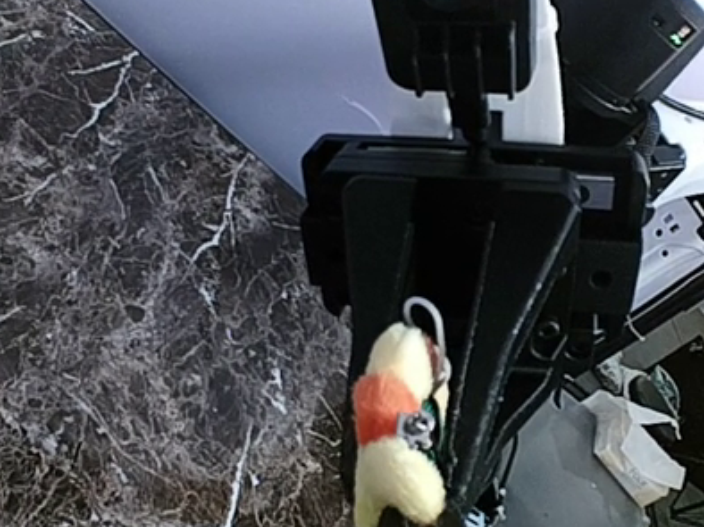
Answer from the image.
Q1. Using depth, how far is point (251, 295) from point (665, 427)? Round it.
A1. My estimate is 68 centimeters.

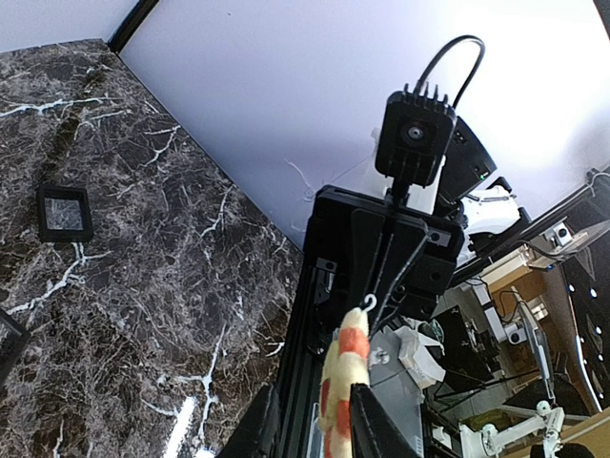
Q2. Using depth, how far is point (544, 197) from point (94, 316)? Round it.
A2. My estimate is 94 centimeters.

